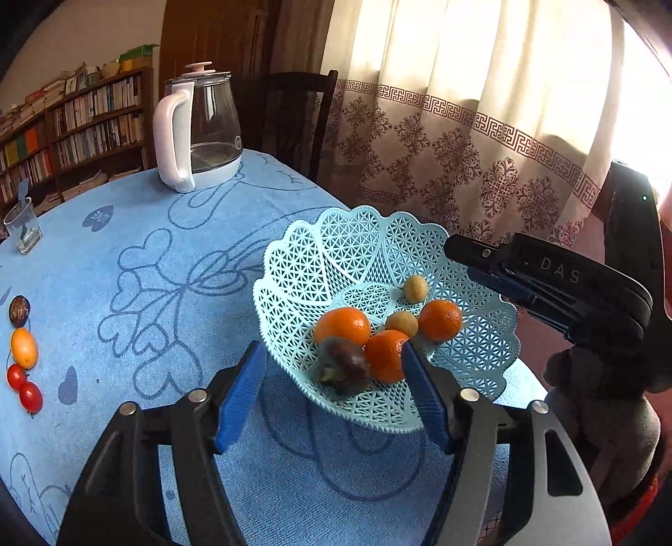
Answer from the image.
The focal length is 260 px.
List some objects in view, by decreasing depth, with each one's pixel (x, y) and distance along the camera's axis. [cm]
1. dark wooden chair: [289, 94]; 96.3 cm
2. glass electric kettle: [198, 143]; 30.9 cm
3. orange tangerine: [440, 321]; 19.5 cm
4. orange tangerine: [351, 324]; 17.6 cm
5. orange tangerine: [382, 351]; 16.6 cm

